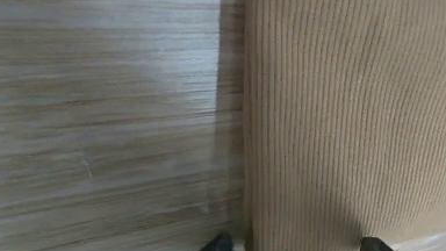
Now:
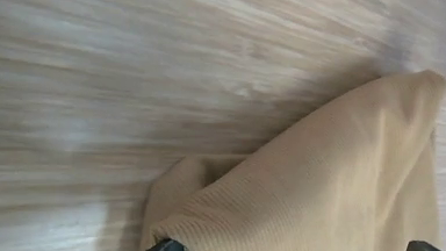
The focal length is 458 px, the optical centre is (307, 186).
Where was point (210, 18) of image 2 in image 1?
out of view
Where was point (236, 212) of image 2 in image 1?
moved
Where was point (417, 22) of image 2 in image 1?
out of view
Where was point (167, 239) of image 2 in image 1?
on the gripper
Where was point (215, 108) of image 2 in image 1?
out of view
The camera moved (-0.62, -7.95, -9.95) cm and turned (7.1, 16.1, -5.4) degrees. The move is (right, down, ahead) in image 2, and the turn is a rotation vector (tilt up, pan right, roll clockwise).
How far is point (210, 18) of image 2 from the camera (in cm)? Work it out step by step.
In image 1: out of view, so can't triangulate
Depth by eye ≈ 15.4 cm
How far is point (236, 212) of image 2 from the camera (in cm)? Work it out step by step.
In image 1: it moved, so can't triangulate
Depth by eye ≈ 15.8 cm
